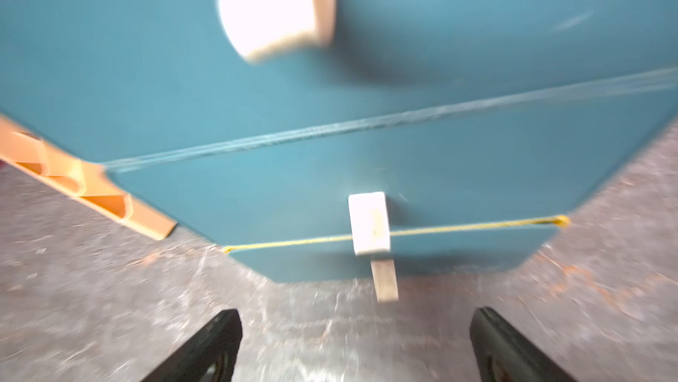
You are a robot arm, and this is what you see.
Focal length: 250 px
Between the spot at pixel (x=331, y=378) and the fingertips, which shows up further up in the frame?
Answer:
the fingertips
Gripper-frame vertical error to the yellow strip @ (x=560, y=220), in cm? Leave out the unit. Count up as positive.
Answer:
1.9
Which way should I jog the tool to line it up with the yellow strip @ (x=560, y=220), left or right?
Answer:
right
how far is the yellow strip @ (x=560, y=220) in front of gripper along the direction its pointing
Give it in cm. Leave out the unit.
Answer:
3.7
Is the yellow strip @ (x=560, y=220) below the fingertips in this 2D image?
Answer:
no
